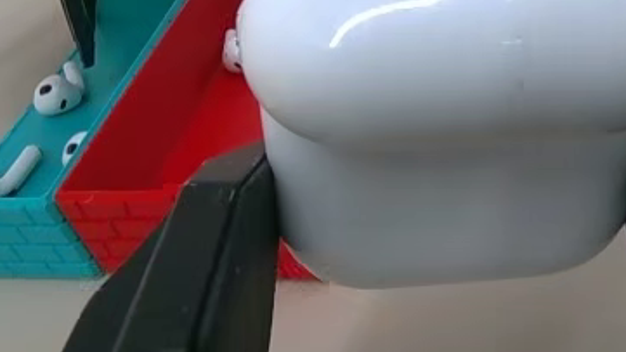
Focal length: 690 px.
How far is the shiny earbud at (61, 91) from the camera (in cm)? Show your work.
Physical size ≈ 2.1 cm
Edge pixels: (36, 109), (83, 76)
Size in pixels = √((83 - 36)² + (109 - 76)²) = 57 px
Depth = focal length · physical size / size in pixels = 690 · 2.1 / 57 = 25.4 cm
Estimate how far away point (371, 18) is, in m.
0.070
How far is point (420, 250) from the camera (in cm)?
9.3
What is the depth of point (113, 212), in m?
0.176
